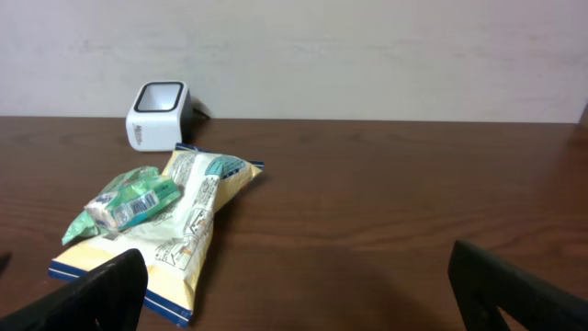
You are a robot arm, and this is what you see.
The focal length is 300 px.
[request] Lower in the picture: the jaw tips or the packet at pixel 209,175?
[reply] The jaw tips are lower in the picture.
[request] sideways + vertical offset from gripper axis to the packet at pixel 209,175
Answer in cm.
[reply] Go 9.2 cm left and 7.5 cm down.
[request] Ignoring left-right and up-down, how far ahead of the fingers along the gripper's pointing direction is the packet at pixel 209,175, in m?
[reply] 0.220 m along the approach axis.
